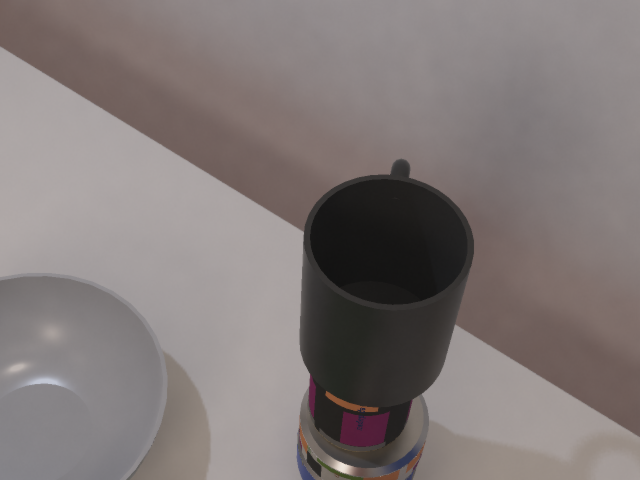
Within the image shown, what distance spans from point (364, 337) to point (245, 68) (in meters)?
0.496

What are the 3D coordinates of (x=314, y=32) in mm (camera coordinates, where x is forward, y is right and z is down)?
(800, -5, -171)

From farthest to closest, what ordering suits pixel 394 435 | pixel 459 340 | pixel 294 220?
pixel 294 220
pixel 459 340
pixel 394 435

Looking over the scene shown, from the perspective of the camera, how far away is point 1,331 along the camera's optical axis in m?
0.708

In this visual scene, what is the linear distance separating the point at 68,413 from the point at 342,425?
0.726ft

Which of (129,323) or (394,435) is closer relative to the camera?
(394,435)

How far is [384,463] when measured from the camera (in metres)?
0.612

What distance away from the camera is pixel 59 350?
715 mm

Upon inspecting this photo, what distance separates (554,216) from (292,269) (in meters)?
0.213

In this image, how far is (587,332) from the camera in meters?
0.834

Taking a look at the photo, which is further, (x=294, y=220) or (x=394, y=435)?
(x=294, y=220)

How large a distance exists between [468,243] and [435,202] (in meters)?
0.032

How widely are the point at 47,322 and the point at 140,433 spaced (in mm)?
118

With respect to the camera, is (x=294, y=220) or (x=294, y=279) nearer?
(x=294, y=279)

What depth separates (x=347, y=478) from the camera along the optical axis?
61.6 centimetres

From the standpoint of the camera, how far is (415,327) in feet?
1.451

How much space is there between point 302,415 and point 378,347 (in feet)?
0.640

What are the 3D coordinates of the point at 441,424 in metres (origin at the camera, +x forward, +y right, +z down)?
(0.708, 0.089, 0.135)

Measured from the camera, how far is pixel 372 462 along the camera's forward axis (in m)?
0.612

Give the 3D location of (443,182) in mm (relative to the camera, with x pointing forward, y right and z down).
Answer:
(823, 105, -49)

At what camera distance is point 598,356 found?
846mm

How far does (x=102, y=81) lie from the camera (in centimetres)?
107.2

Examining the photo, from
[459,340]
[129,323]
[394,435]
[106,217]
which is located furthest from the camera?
[106,217]
